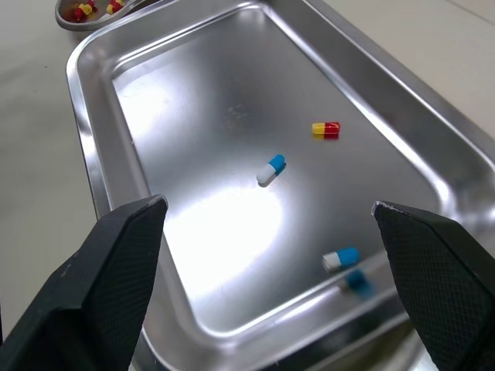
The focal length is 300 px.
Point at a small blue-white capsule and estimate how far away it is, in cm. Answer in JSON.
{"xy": [272, 169], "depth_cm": 19.9}
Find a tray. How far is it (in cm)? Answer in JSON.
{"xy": [191, 90], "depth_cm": 25.3}
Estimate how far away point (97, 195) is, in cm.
18.3
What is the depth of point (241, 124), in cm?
22.6
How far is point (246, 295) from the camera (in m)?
0.17
